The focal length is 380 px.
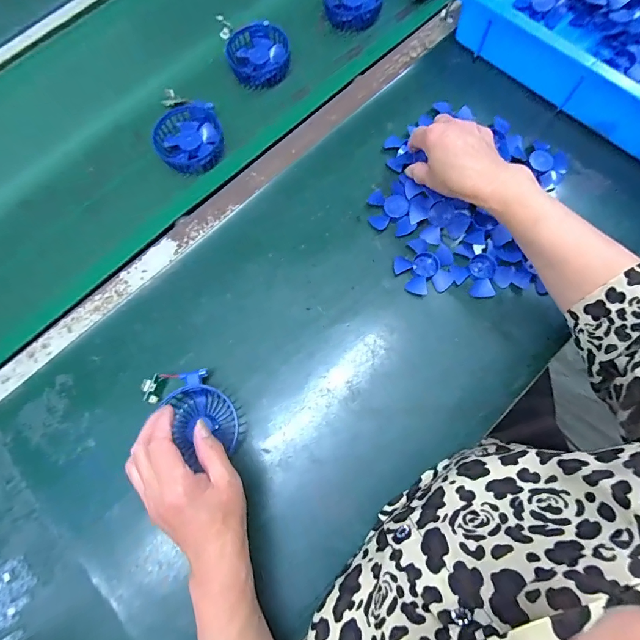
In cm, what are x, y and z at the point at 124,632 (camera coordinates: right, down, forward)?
(-18.9, 30.2, 36.8)

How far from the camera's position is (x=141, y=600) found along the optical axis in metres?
0.376

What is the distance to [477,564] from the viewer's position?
0.780 ft

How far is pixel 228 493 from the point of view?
1.053 feet

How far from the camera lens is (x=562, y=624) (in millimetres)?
174

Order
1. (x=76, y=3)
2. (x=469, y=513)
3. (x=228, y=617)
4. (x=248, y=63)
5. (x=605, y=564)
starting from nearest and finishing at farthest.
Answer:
(x=605, y=564) → (x=469, y=513) → (x=228, y=617) → (x=248, y=63) → (x=76, y=3)

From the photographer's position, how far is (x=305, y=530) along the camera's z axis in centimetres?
38.1

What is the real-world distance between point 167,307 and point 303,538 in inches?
11.56

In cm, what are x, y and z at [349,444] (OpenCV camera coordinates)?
(3.2, 13.4, 41.0)

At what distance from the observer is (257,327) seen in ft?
1.469

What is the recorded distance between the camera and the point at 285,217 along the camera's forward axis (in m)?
0.488

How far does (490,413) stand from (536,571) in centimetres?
22.0

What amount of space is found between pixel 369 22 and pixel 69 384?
25.20 inches

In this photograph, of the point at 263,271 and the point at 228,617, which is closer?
the point at 228,617

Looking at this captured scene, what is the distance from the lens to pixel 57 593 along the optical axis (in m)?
0.373

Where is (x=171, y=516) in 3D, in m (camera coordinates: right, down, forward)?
(-0.118, 0.156, 0.302)

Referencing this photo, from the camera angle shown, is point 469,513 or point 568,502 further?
point 469,513

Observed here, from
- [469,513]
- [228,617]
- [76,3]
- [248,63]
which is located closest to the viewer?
[469,513]

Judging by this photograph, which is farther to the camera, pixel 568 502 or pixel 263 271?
pixel 263 271

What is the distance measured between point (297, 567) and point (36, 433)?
313 mm

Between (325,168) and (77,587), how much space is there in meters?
0.539

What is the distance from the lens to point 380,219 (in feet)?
1.562

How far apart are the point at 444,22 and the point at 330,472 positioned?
634mm
